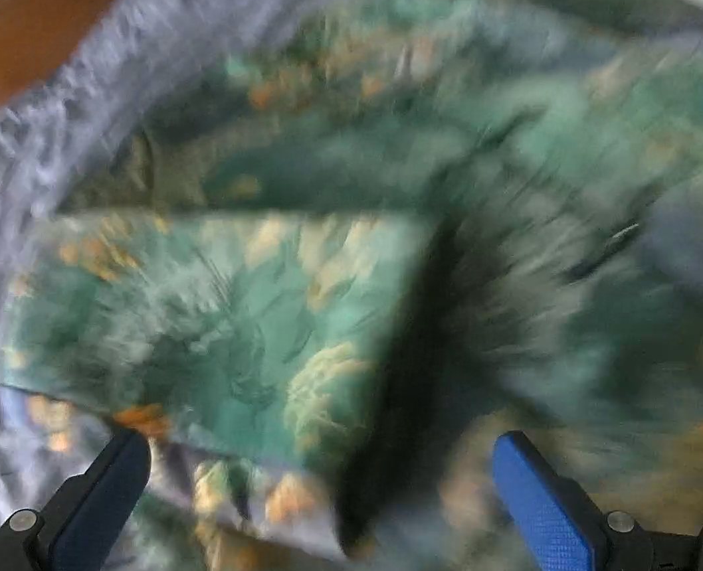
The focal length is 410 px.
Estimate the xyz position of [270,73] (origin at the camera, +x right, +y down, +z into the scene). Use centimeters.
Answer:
(-7.6, -21.4, 36.8)

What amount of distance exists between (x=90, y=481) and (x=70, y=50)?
1712 mm

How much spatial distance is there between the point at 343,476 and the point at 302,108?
0.291m

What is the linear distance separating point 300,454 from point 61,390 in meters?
0.133

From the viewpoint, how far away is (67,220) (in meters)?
0.263

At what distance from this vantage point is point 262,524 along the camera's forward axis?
12.1 centimetres

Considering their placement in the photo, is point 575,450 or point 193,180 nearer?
point 575,450

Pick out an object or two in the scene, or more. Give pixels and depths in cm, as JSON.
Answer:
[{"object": "green patterned jacket", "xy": [554, 223], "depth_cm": 18.0}]

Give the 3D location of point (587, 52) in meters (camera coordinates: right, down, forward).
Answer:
(0.196, -0.195, 0.259)

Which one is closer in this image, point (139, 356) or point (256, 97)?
point (139, 356)

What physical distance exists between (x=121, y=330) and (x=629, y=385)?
9.19 inches

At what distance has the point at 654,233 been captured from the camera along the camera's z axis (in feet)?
0.514

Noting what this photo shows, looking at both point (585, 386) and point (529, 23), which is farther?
point (529, 23)

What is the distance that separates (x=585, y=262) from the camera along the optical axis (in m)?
0.163

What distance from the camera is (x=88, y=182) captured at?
1.298 ft

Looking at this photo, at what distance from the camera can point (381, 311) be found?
152 mm

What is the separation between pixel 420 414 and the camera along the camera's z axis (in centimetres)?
14.8

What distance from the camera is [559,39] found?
0.909ft
